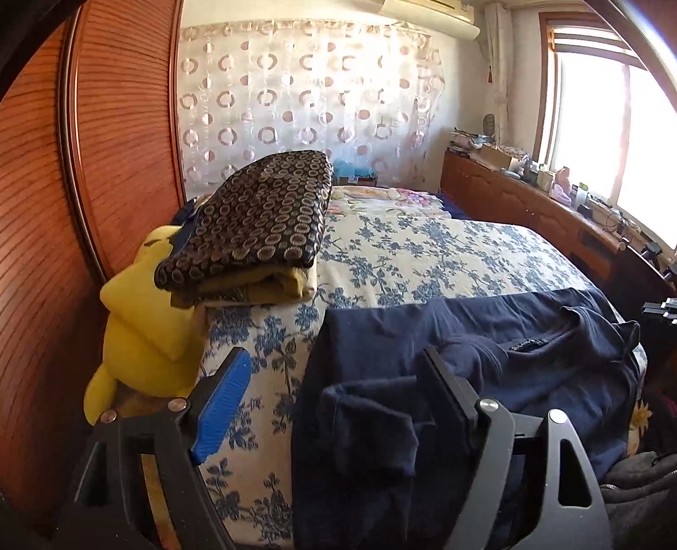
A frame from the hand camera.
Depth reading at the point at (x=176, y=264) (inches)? 8.7
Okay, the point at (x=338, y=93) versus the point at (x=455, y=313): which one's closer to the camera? point at (x=455, y=313)
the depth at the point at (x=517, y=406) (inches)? 6.0
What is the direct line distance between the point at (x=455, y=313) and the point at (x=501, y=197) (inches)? 67.9
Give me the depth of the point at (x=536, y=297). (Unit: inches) 10.6
